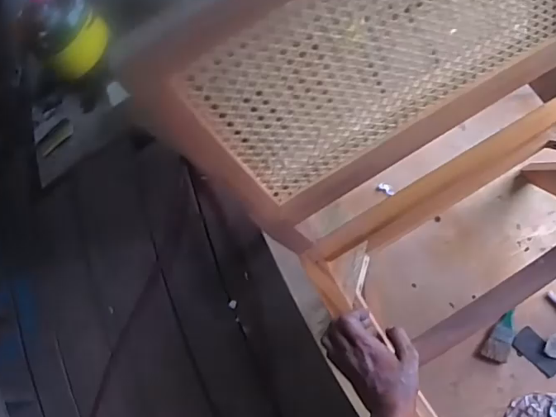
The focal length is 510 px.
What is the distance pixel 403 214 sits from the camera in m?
0.695

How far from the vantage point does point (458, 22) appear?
467 mm

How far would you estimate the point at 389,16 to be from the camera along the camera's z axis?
1.443ft

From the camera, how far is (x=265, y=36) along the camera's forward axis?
42.3cm

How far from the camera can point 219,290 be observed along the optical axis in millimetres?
1726

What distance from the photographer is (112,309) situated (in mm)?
1952

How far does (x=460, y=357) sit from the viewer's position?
3.401 feet

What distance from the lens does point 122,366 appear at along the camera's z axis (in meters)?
1.896

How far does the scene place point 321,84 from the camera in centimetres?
48.6
